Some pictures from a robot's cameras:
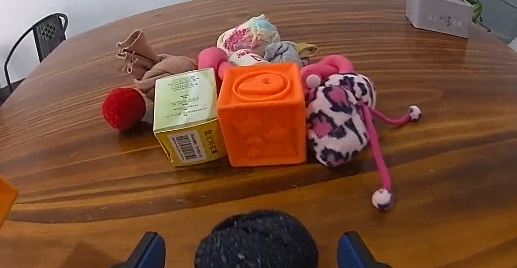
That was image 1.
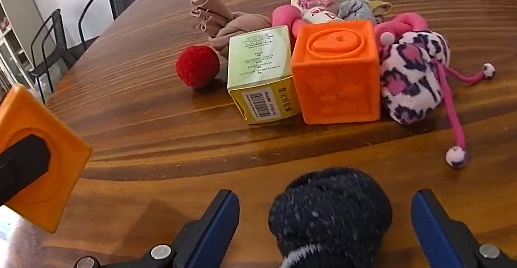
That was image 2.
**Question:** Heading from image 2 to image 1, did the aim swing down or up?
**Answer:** up

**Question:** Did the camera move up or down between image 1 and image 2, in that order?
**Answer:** down

